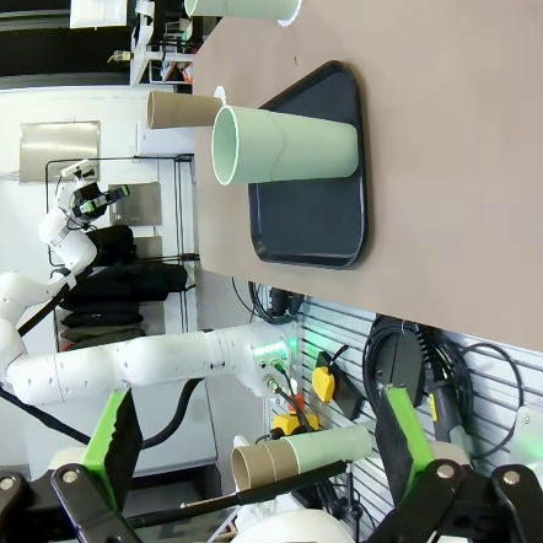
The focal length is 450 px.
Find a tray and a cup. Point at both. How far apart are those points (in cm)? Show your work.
Tray: at (306, 222), depth ~ 63.7 cm
Cup: at (259, 145), depth ~ 44.1 cm
Offset across the image ~ 9.2 cm
Depth offset = 63.7 - 44.1 = 19.6 cm
Straight-line distance = sqrt(offset across the image**2 + depth offset**2) = sqrt(9.2**2 + 19.6**2) = 21.7 cm
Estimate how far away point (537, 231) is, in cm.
29.1
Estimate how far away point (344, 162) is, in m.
0.497
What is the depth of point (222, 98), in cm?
92.5
